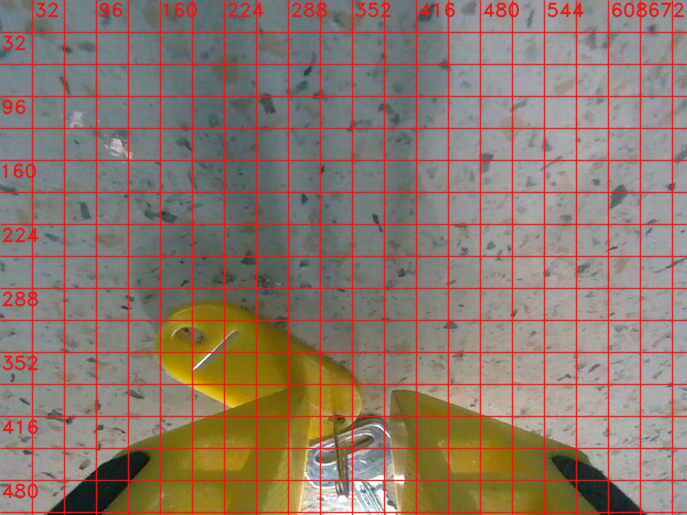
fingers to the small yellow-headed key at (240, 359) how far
27 millimeters
